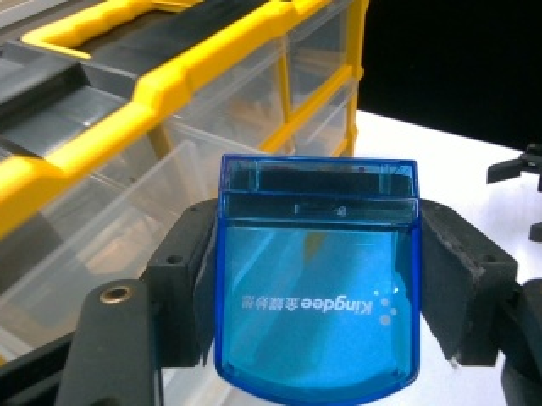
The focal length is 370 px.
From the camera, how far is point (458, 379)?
0.362 m

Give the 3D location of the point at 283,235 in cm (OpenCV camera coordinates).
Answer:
(0.3, 0.7, 7.6)

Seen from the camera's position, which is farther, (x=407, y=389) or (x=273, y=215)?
(x=407, y=389)

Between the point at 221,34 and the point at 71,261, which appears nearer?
the point at 71,261

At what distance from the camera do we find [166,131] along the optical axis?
195 mm

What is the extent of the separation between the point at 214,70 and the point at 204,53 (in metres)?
0.011

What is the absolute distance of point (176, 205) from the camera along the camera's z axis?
0.197m

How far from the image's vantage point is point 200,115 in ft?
0.694

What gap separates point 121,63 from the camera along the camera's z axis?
19.9 centimetres

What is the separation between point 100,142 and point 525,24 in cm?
81.4

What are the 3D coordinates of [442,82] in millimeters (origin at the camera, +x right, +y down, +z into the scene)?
(390, -275, 821)

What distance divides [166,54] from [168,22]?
0.048m

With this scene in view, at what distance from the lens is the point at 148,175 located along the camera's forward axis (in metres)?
0.173

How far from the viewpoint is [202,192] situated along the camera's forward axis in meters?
0.211

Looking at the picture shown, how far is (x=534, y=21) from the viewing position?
66.4cm

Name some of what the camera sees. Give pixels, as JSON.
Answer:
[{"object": "translucent blue plastic box", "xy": [315, 279]}]

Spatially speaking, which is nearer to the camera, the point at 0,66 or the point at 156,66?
the point at 156,66

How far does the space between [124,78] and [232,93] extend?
0.065 m
